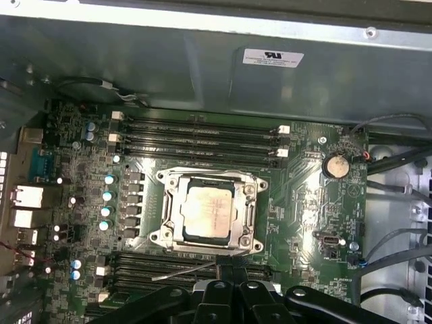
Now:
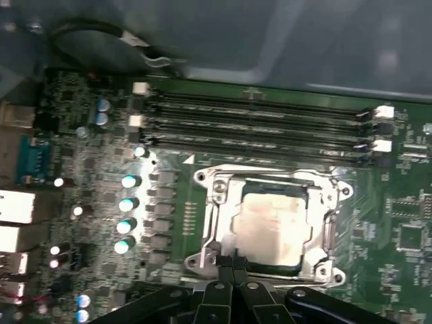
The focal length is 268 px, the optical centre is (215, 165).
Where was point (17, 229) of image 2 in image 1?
[31, 212]
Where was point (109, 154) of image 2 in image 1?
[95, 161]
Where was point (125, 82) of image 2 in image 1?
[107, 109]
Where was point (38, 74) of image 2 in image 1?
[47, 108]
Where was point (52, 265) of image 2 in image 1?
[54, 239]
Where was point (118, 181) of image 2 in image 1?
[102, 179]
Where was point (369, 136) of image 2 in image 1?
[276, 145]
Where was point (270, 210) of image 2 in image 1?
[207, 198]
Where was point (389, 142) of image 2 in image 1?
[286, 150]
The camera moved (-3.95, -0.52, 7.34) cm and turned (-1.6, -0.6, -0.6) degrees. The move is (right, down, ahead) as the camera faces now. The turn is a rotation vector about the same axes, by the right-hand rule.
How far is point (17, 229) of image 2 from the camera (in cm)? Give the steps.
Same point in image 1: (31, 212)
Lens distortion: small
Without the rotation = (31, 212) rotated by (1.6, 0.6, 0.6) degrees = (35, 202)
Parallax in y = 202 − 229 = -27 px
Pixels from centre = 202 − 165 = 37 px
Depth = (focal length × move down − pixels from centre × move ahead) ÷ parallax = (268 × (-0.52) − 37 × 7.34) ÷ (-27) = (-139.36 − 271.58) ÷ (-27) = -410.94 ÷ (-27) = 15.2 cm
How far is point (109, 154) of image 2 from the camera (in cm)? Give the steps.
Same point in image 1: (95, 161)
Lens distortion: small
Without the rotation = (95, 161) rotated by (1.6, 0.6, 0.6) degrees = (98, 152)
Parallax in x = 98 − 109 = -11 px
Pixels from centre = 98 − 215 = -117 px
Depth = (focal length × move right − pixels from centre × move ahead) ÷ parallax = (268 × (-3.95) − (-117) × 7.34) ÷ (-11) = (-1058.6 − (-858.78)) ÷ (-11) = -199.82 ÷ (-11) = 18.2 cm
